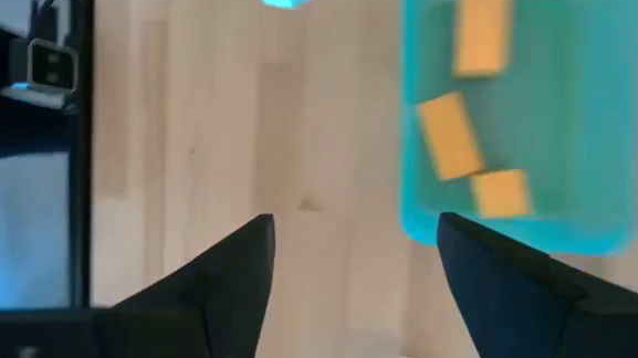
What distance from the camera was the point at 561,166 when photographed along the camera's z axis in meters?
0.263

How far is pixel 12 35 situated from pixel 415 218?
0.398m

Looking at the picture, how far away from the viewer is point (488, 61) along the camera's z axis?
244 millimetres

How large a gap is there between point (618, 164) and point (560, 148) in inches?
1.51

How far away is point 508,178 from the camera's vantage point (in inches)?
9.64

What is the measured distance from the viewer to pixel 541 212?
0.268 meters

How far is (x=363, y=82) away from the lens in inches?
11.63

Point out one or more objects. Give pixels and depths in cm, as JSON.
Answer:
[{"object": "green tray", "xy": [518, 119], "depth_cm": 26.8}]

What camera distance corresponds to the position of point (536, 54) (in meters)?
0.262

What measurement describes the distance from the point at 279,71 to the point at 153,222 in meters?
0.196

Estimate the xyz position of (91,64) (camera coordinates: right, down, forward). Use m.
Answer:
(-0.236, -0.119, 0.364)

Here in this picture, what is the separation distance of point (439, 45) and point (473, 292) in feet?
0.799

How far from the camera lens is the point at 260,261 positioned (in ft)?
0.301

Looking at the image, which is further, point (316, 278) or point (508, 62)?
point (316, 278)

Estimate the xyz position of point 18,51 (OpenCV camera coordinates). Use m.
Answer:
(-0.272, -0.116, 0.316)

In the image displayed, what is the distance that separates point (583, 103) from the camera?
10.09 inches

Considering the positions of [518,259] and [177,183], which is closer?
[518,259]
